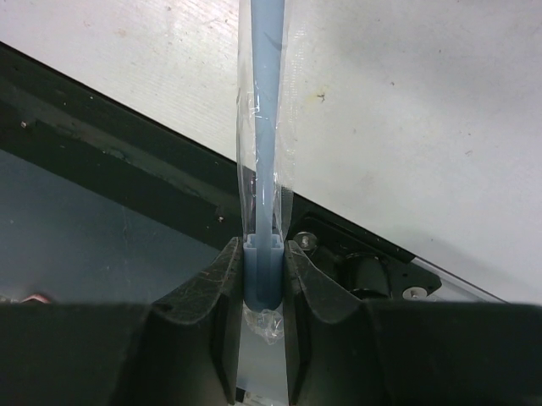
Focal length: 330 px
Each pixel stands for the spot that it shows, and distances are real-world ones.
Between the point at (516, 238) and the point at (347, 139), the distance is 22.5 cm.
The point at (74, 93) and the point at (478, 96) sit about 38.2 cm from each other.
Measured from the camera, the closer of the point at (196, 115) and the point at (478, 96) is the point at (478, 96).
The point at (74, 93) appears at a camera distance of 33.9 cm.
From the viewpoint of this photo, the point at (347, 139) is 32.4 cm away.
